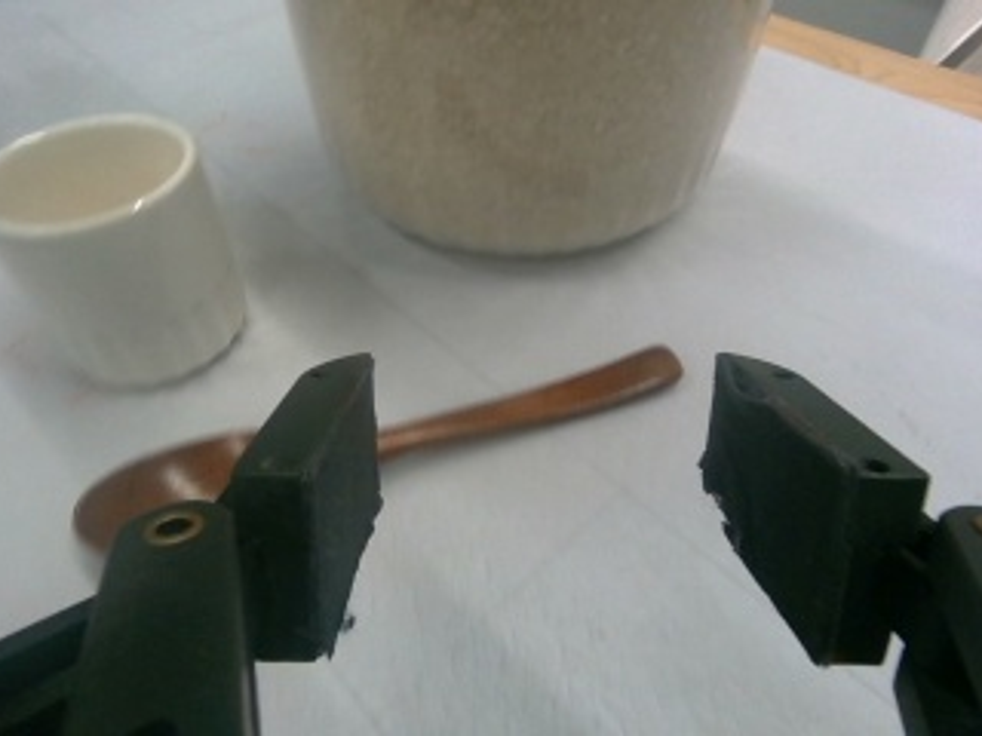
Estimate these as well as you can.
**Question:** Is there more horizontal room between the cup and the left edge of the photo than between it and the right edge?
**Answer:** No.

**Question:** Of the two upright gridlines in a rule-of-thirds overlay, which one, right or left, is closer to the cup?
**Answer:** Left.

